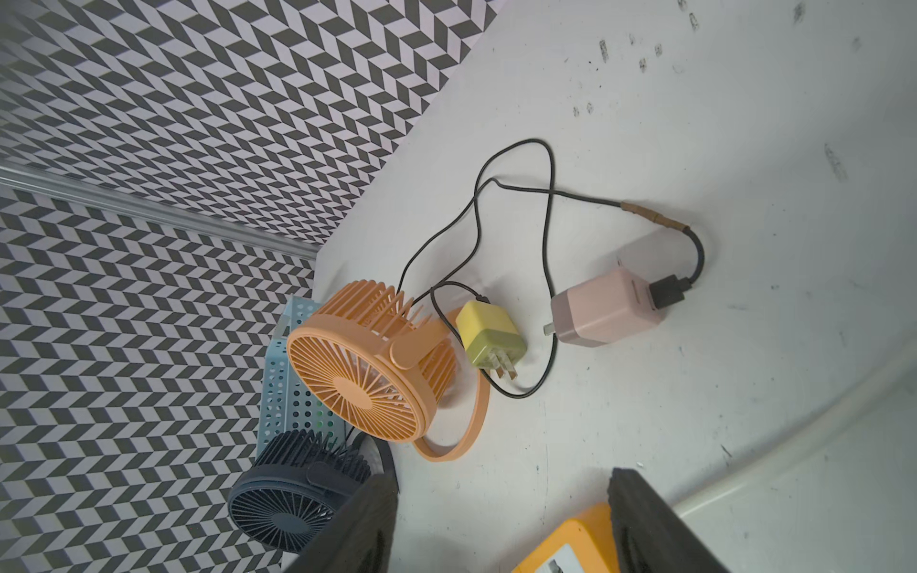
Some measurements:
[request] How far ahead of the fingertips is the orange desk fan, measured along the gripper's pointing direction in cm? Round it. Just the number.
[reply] 11
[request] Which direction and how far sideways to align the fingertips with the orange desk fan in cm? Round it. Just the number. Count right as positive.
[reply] -7
